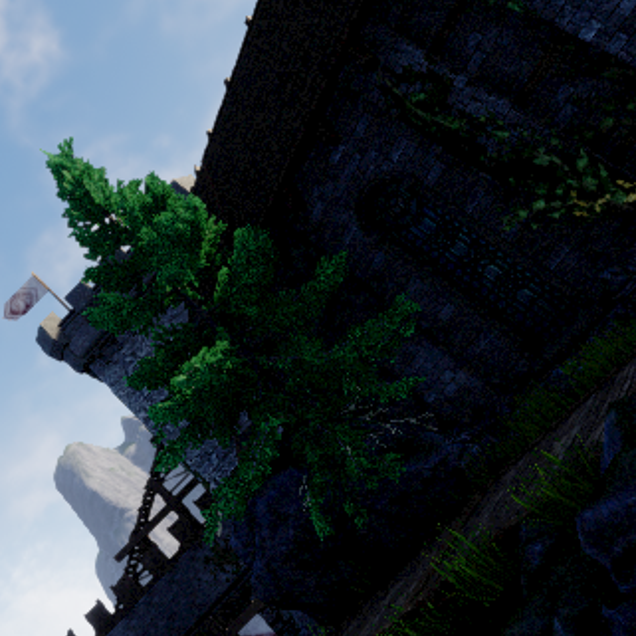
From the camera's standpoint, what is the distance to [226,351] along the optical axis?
33.9 feet

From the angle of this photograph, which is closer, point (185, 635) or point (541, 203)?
point (541, 203)

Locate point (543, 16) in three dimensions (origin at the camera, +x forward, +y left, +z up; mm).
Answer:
(9370, -2837, 3952)

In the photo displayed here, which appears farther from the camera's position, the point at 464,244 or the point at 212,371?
the point at 464,244

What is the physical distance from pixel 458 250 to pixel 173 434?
2139 centimetres

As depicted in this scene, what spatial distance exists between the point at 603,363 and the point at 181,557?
2618cm

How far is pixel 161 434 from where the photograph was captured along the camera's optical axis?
30.3ft

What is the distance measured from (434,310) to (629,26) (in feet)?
15.8

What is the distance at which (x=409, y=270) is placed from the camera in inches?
459

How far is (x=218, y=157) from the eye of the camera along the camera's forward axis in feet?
47.7

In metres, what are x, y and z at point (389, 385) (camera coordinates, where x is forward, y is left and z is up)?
(9.32, -0.91, -0.99)

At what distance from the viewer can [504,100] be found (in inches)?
393

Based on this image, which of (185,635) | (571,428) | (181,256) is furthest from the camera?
(185,635)

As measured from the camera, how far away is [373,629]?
7200 millimetres

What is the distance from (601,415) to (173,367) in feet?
21.9

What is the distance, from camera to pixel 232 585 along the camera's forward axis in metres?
29.4

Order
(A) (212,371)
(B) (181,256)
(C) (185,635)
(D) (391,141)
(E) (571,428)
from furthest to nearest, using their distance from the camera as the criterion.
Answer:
(C) (185,635) → (D) (391,141) → (B) (181,256) → (A) (212,371) → (E) (571,428)

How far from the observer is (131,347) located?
102 feet

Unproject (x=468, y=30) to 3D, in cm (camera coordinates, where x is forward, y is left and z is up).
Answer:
(1006, -204, 414)

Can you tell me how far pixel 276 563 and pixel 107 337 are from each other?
2312cm

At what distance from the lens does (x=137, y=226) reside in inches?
411

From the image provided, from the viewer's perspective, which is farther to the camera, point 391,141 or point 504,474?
point 391,141

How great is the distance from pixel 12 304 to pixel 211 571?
1806 cm
